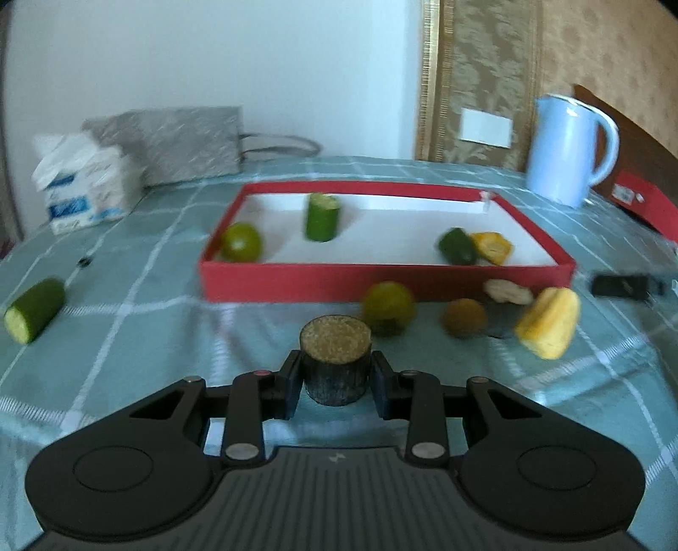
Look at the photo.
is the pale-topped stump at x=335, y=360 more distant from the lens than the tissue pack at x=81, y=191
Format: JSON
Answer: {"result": false}
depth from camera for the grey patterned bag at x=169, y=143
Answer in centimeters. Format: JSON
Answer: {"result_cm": 42.8}
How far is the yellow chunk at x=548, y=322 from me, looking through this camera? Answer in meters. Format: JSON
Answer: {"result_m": 0.169}
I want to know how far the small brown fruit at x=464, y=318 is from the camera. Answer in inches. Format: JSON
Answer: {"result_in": 7.5}
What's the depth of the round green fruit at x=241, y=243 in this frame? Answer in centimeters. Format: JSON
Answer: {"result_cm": 24.0}
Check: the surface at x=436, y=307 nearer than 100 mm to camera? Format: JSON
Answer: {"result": false}
